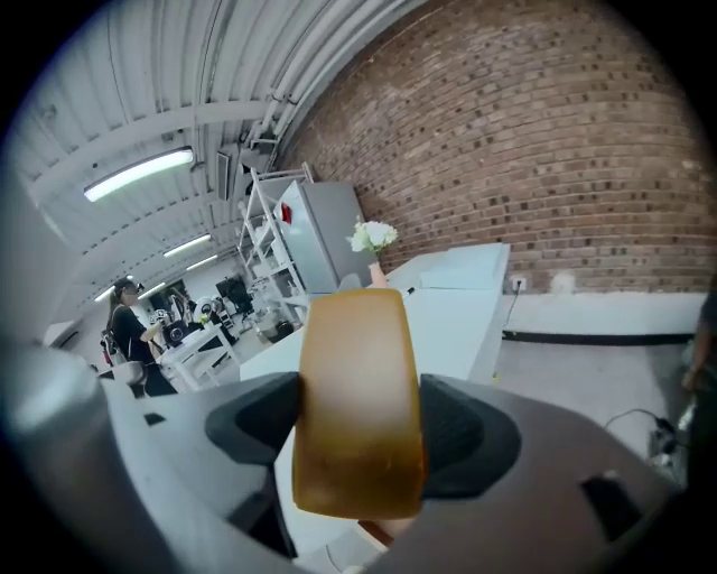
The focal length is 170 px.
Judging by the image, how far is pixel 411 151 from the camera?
972 millimetres

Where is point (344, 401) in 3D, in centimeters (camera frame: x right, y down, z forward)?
(-0.8, 6.0, 8.0)

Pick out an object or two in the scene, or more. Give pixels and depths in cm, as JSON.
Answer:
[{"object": "mustard-brown rounded block", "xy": [356, 392], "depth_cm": 8.2}]

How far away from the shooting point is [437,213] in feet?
3.552

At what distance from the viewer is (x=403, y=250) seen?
1419 millimetres

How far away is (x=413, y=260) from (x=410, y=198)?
1.617 ft

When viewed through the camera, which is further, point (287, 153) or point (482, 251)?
point (287, 153)

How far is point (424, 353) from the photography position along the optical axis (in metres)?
0.326

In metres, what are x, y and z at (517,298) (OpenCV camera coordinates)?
(1.056, 0.064, 0.901)

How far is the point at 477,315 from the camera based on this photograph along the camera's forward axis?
0.361 m

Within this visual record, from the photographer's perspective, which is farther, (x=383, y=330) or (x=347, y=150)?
(x=347, y=150)

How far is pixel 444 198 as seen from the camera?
39.43 inches

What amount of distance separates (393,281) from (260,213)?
7.291ft

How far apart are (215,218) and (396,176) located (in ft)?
14.595

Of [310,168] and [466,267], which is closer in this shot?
[466,267]

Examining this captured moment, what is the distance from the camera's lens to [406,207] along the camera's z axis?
4.015ft

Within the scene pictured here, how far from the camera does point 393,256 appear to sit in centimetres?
152.1

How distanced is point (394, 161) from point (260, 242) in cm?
183.1
